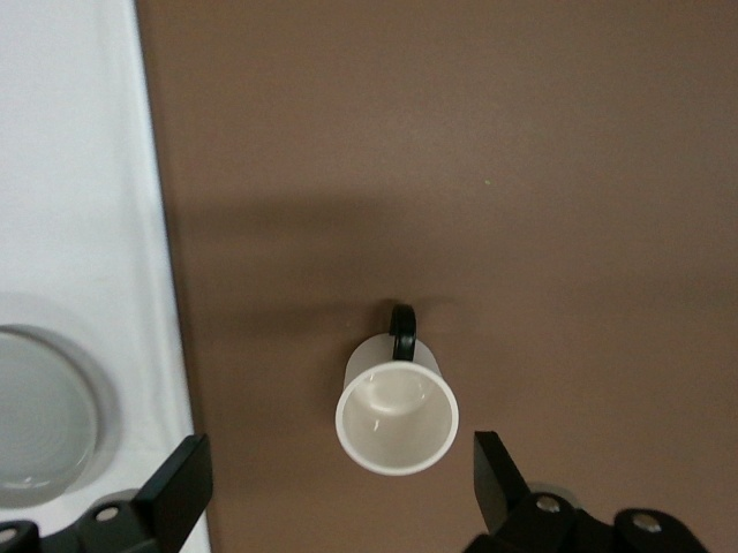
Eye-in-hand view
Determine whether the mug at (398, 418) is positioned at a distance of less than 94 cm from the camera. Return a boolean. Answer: true
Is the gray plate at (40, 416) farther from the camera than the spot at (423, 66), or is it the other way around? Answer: gray plate at (40, 416)
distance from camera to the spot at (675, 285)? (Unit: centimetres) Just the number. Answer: 40.7
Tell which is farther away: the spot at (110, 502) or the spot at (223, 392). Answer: spot at (223, 392)
